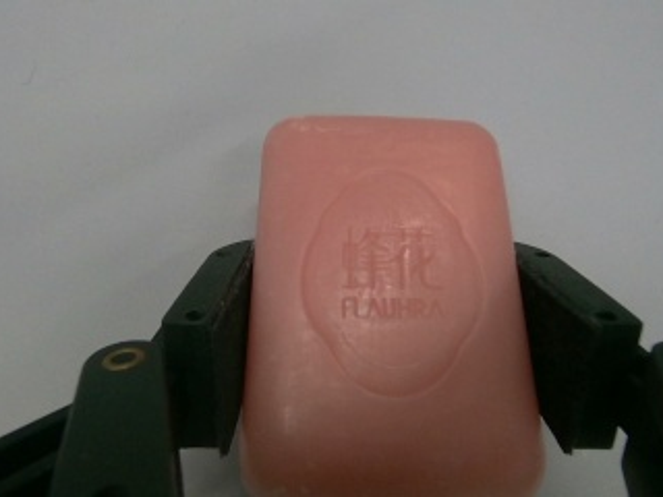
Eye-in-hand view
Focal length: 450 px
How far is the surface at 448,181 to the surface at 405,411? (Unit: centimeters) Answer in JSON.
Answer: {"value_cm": 4.3}
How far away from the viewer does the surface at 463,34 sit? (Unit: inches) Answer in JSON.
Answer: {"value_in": 5.7}
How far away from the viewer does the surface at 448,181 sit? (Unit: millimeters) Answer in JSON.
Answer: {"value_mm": 86}
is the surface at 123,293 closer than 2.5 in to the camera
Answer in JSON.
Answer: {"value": false}
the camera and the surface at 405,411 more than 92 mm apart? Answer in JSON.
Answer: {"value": false}
